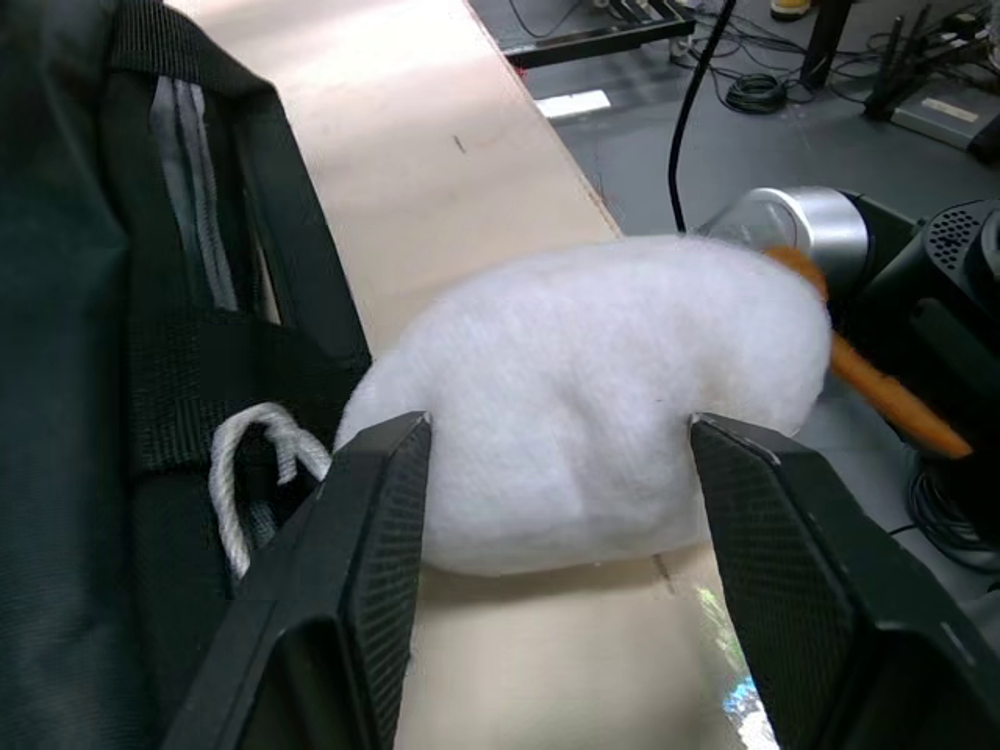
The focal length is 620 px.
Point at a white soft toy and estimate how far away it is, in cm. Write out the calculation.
Pixel: (560, 371)
Edges: (560, 252), (613, 559)
Size in the image = √((613 - 560)² + (559 - 252)²) = 312 px
Actual size ≈ 5.4 cm
Depth = focal length × actual size / size in the image = 620 × 5.4 / 312 = 10.7 cm
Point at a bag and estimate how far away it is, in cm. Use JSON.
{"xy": [175, 296], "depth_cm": 12.1}
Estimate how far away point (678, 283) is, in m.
0.102
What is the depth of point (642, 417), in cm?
9.8
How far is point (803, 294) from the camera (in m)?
0.113
